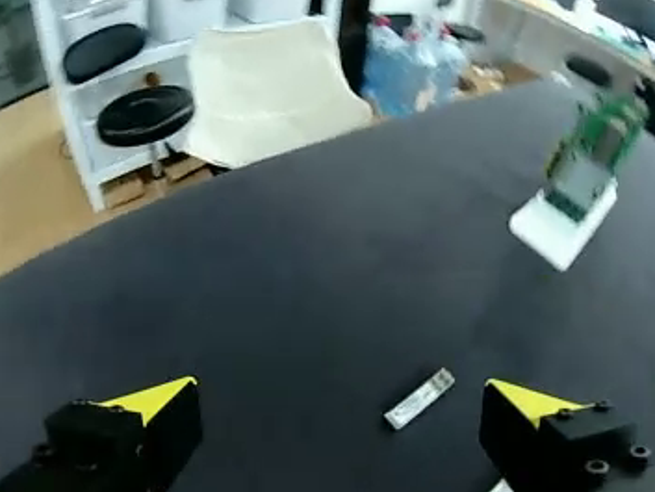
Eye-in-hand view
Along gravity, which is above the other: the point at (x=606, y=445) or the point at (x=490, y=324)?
It's the point at (x=606, y=445).

